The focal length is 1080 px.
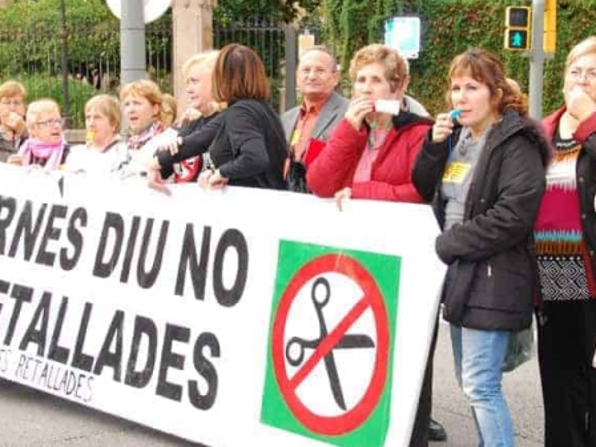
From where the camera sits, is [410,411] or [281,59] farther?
[281,59]

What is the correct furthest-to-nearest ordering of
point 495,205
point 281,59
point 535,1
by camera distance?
point 281,59 > point 535,1 > point 495,205

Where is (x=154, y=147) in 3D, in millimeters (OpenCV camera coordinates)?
(-762, -408, 5793)

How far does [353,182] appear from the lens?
469 cm

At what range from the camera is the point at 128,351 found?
5385 mm

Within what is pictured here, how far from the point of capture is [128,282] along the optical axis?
17.9 ft

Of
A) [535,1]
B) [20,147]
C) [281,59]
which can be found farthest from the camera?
[281,59]

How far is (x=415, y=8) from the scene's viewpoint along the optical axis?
17845mm

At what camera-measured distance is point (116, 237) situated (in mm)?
5607

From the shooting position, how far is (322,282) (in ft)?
15.1

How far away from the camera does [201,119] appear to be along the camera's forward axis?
18.2ft

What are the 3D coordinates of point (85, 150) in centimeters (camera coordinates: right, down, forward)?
(-127, -43, 649)

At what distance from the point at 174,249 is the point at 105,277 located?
52 cm

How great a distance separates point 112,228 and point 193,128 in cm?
67

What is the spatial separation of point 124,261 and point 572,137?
2369mm

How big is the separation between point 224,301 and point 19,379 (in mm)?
1590

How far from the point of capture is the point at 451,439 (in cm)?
539

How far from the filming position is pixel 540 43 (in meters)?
14.0

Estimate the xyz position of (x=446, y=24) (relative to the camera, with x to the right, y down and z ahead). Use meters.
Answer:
(2.47, -3.32, 17.99)

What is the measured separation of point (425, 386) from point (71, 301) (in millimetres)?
2039

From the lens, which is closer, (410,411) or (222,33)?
(410,411)

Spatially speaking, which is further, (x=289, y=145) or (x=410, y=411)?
(x=289, y=145)

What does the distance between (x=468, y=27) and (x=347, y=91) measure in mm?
2290
